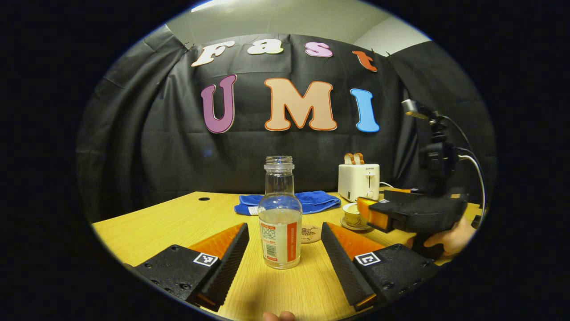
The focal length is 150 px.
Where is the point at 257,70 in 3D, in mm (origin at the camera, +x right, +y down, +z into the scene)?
(-136, -534, 574)

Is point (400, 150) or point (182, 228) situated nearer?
point (182, 228)

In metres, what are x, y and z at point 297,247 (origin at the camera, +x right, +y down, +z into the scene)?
(0.019, 0.137, 0.169)

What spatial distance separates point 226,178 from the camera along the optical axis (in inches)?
24.99

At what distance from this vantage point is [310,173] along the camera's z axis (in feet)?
2.073

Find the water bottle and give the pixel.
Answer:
[280,214]

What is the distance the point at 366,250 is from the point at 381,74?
1.111 meters

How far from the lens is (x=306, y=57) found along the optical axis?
1.907 ft

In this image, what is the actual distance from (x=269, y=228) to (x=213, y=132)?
58.9cm

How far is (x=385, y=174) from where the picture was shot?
2.104ft

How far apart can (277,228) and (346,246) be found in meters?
0.089

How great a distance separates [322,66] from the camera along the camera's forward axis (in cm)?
59.0

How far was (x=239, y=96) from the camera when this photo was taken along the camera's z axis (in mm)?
579

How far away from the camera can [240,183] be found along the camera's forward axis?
641 millimetres

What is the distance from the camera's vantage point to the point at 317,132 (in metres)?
0.612

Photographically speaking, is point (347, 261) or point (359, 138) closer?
point (347, 261)

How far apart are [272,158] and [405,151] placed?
2.879 ft

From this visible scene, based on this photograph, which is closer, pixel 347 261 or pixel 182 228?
pixel 347 261
